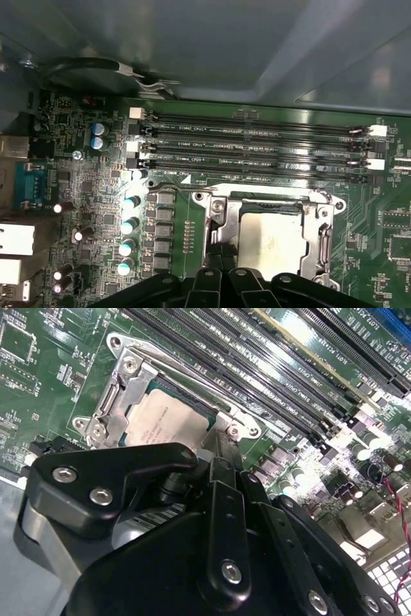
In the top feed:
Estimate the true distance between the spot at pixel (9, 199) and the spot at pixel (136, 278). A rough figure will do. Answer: Just about 0.09 m.
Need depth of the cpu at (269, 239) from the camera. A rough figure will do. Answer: About 0.16 m from the camera.
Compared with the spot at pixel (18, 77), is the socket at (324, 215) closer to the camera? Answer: no
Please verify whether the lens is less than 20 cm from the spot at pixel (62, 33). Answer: yes
